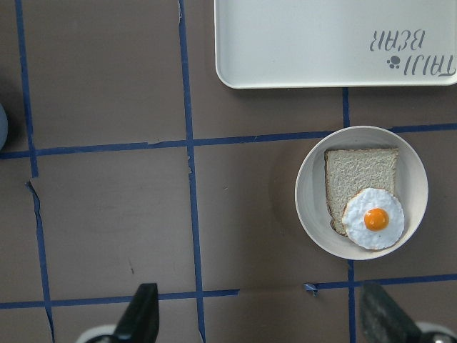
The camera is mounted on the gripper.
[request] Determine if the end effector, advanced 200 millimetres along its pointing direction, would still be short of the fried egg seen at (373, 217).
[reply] yes
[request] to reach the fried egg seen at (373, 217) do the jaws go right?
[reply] yes
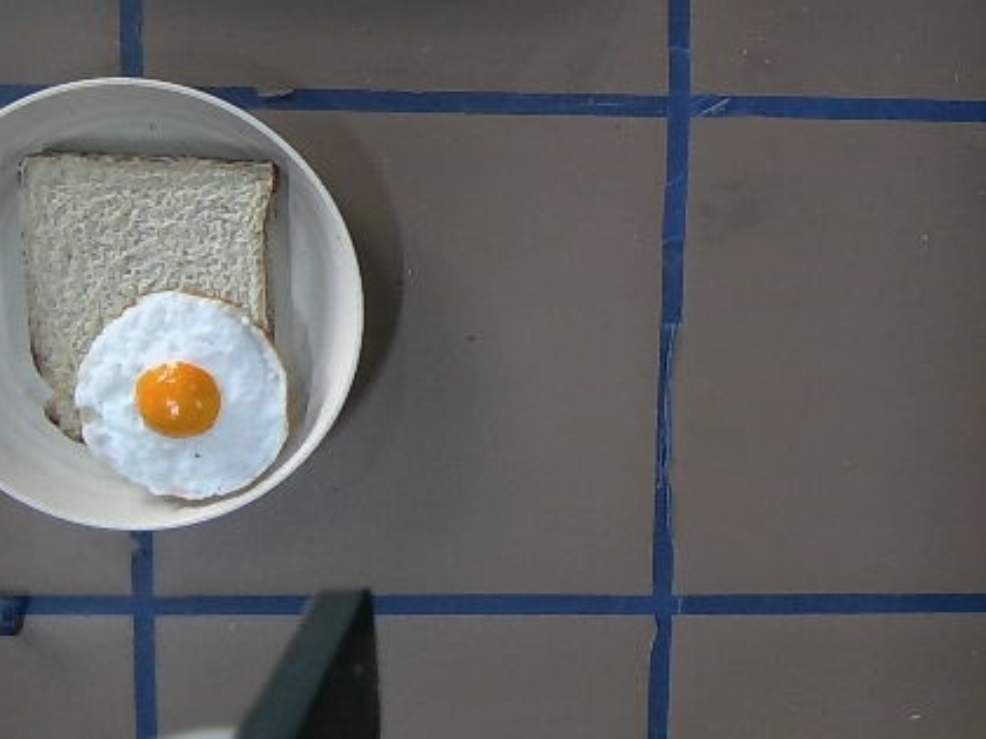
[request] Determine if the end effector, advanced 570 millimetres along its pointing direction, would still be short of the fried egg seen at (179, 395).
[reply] no
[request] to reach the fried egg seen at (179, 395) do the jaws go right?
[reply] no
